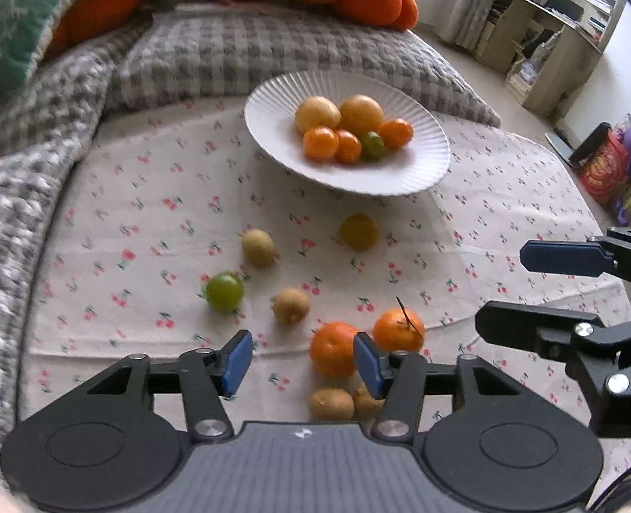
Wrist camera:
### how far behind the spot at (217, 454), depth-wise, is the spot at (517, 366) in metres?
0.181 m

### how far behind the spot at (120, 186), depth-wise, is the spot at (525, 63) in metres?
1.084 m

### how far behind the spot at (169, 257), depth-wise, is the spot at (293, 189) in metres?
0.053 m

### How far away does the spot at (99, 390) sit from the point where this was shot in metres?
0.066 m

### How far does the spot at (120, 186) sit from the spot at (293, 189) in metres?
0.174 m

